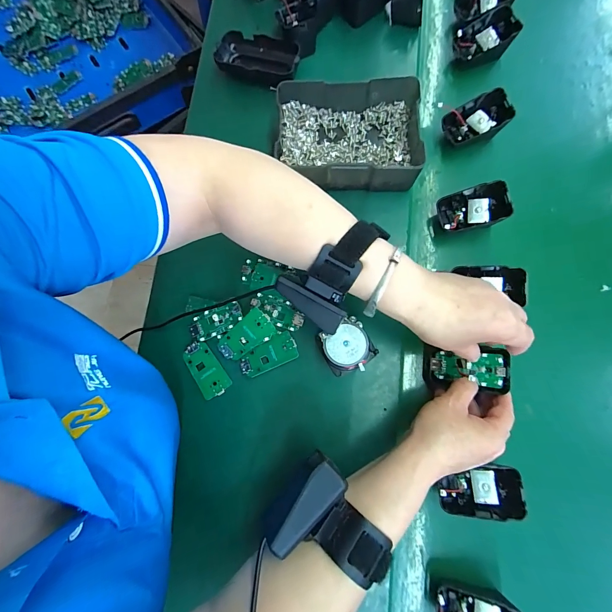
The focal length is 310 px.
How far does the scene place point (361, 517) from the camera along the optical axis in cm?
22.4

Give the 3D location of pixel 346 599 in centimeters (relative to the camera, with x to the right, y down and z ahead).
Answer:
(2.7, 19.7, 20.6)

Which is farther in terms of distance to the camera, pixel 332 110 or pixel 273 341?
pixel 332 110

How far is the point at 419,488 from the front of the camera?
23.1 cm

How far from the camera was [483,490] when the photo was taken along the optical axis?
0.286 metres

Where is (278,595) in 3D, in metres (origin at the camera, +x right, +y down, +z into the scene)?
(-0.019, 0.195, 0.207)

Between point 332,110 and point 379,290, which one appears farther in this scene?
point 332,110

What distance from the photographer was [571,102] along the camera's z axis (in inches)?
15.04

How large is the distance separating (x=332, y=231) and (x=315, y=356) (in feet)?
0.497

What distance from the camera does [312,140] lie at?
374 millimetres

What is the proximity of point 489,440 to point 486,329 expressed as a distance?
0.090 m

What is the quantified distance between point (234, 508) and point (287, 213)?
28.5cm

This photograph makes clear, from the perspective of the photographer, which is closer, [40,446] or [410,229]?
[40,446]

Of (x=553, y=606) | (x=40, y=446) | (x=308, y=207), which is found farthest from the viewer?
(x=553, y=606)

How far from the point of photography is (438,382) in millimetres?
315

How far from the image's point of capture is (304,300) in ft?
0.911

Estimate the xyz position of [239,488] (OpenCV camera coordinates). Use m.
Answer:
(-0.068, 0.187, 0.315)

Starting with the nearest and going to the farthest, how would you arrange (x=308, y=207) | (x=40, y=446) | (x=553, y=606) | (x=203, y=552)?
(x=40, y=446), (x=308, y=207), (x=203, y=552), (x=553, y=606)

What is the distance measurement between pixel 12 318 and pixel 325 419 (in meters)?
0.257

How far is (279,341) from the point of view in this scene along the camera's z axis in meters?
0.338

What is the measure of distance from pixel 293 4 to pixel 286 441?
0.554 m

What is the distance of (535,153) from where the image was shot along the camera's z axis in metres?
0.370

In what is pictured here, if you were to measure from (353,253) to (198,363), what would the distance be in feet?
0.716
